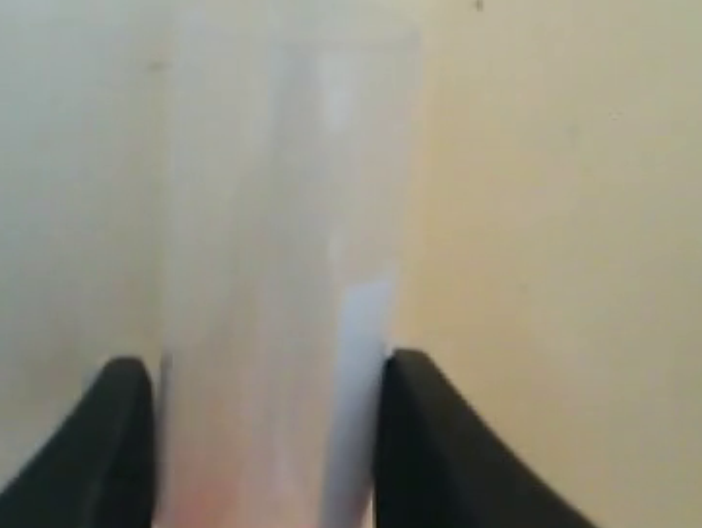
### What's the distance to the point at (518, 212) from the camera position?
It's 15 centimeters away.

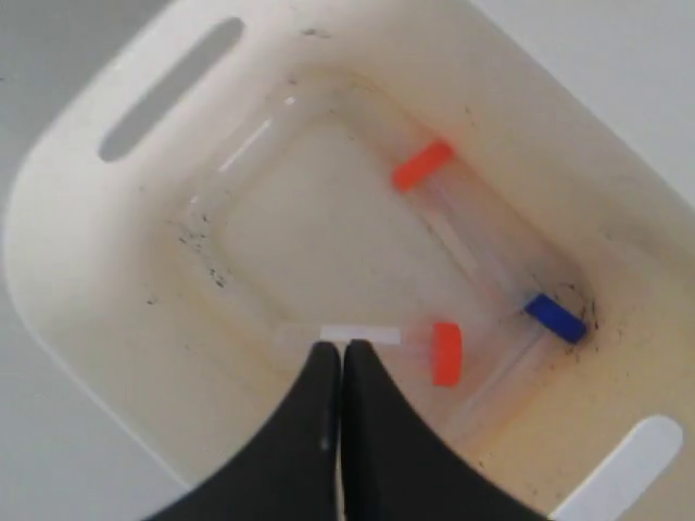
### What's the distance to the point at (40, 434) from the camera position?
It's 32 centimeters away.

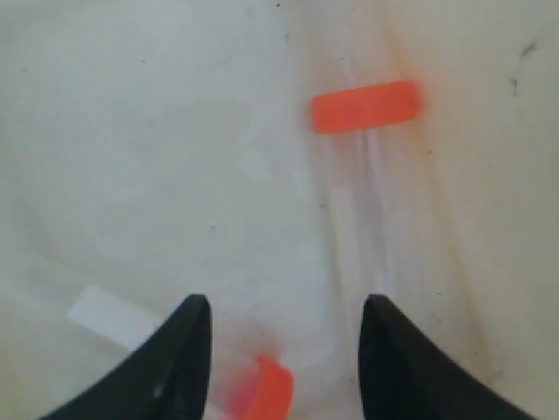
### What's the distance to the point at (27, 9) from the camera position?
It's 17 centimeters away.

